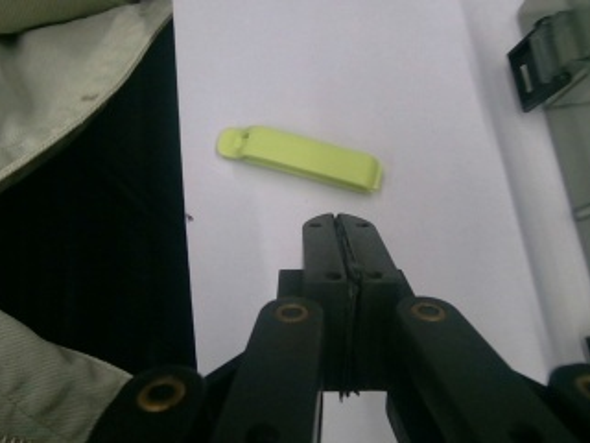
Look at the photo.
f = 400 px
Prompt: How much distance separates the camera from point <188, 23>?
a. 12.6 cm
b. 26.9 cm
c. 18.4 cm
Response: c.

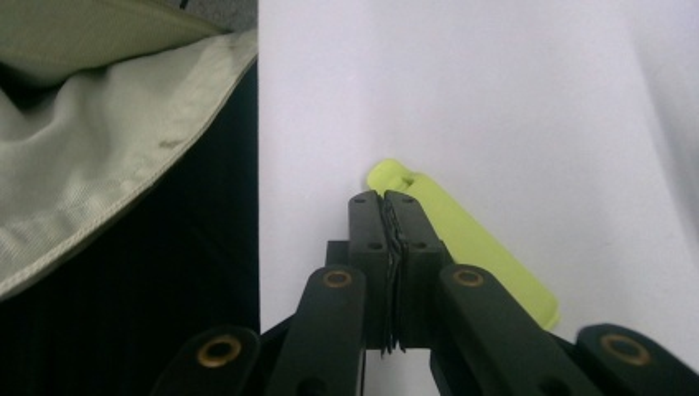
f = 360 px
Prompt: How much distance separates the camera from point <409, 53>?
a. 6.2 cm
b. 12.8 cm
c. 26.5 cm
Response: b.

